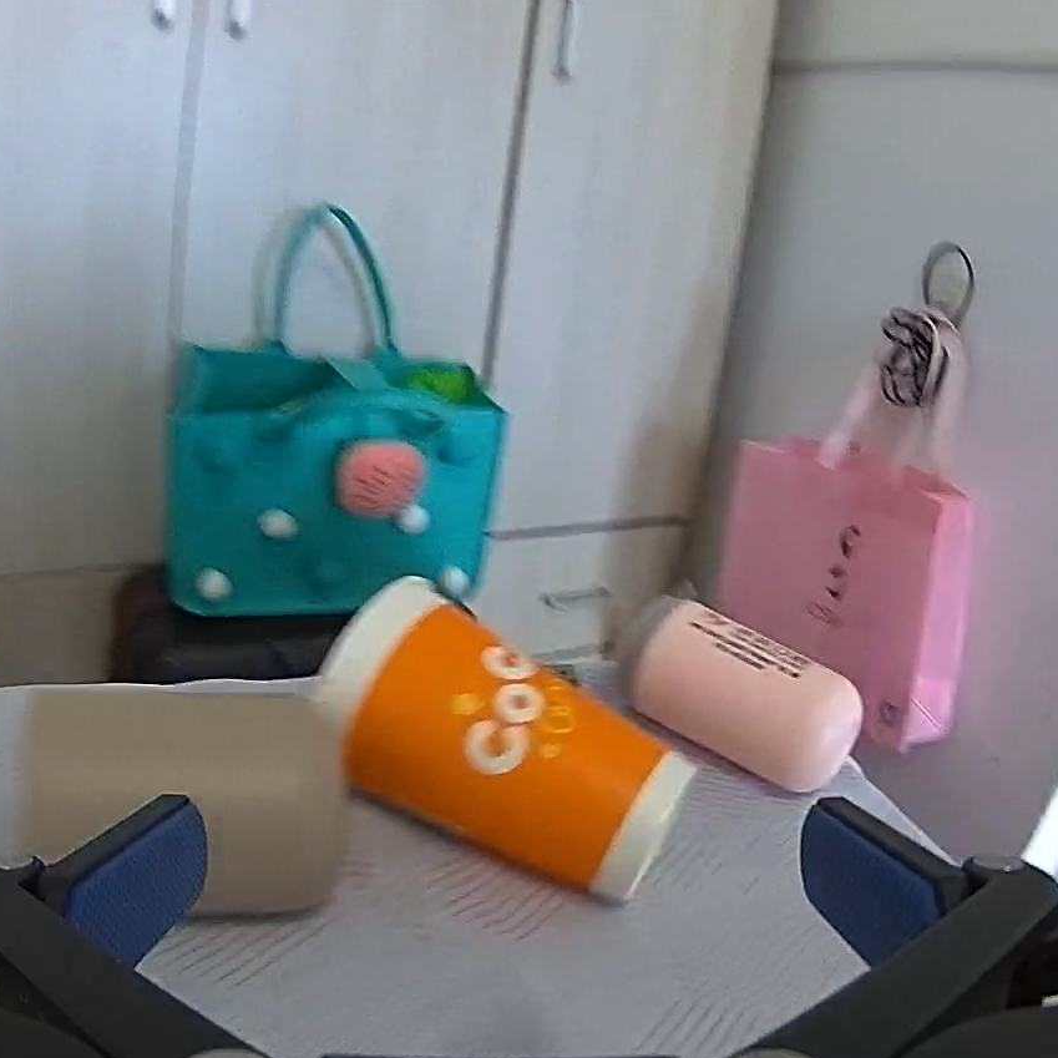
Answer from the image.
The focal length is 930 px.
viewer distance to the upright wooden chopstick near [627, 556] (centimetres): Not in view
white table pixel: [484, 966]
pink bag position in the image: [857, 580]
